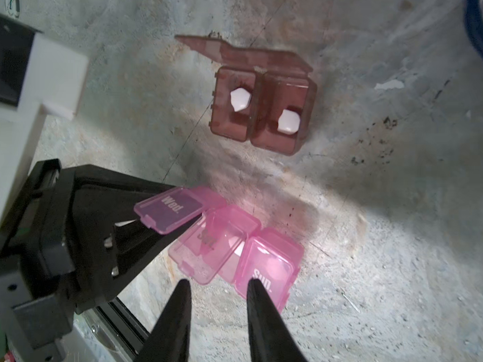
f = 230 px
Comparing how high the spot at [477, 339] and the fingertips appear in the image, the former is lower.
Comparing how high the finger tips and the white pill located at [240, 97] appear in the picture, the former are lower.
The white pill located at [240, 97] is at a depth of 0.149 meters.
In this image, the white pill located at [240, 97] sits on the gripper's right.
